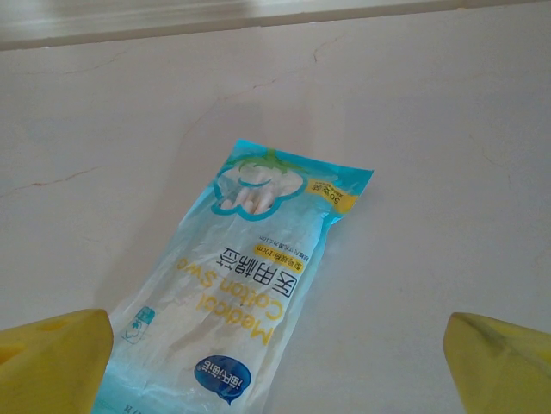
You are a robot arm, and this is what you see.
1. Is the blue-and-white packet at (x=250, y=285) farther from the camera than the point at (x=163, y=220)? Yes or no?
no
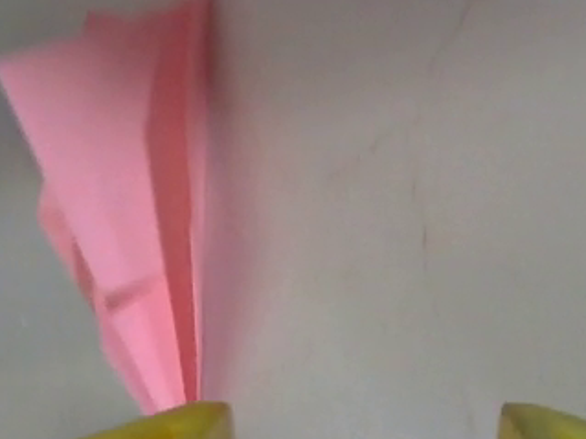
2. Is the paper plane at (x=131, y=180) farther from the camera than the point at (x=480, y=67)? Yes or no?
yes
